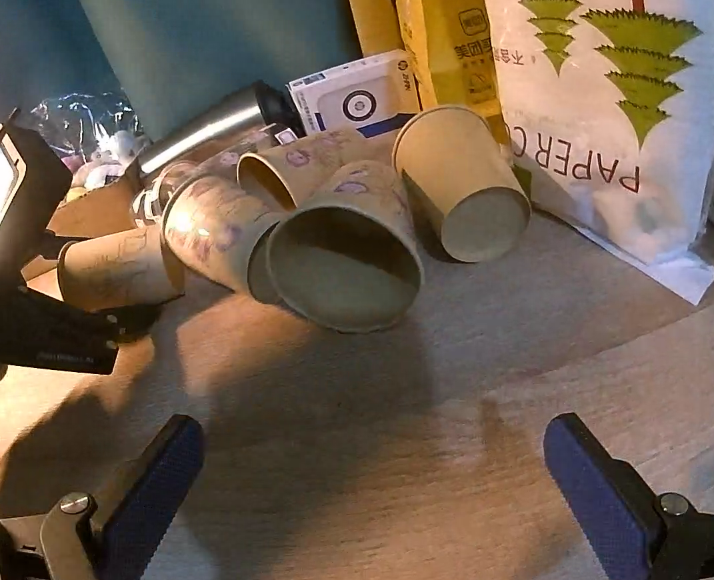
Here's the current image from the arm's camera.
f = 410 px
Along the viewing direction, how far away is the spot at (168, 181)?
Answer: Approximately 0.304 metres
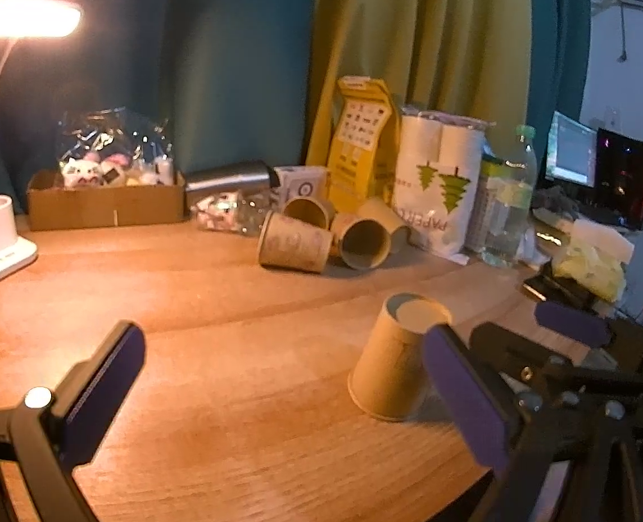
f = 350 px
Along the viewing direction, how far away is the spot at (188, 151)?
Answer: Approximately 0.554 metres
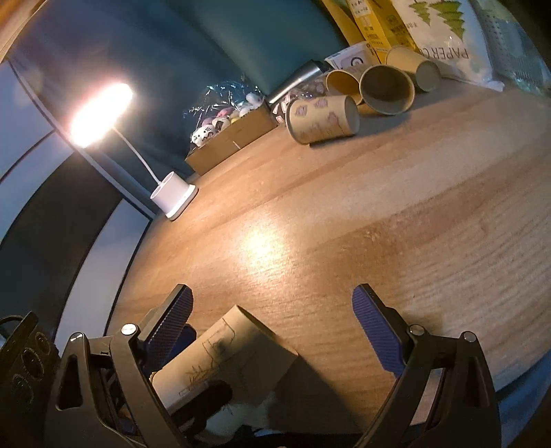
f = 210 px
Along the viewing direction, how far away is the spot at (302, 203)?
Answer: Approximately 0.229 metres
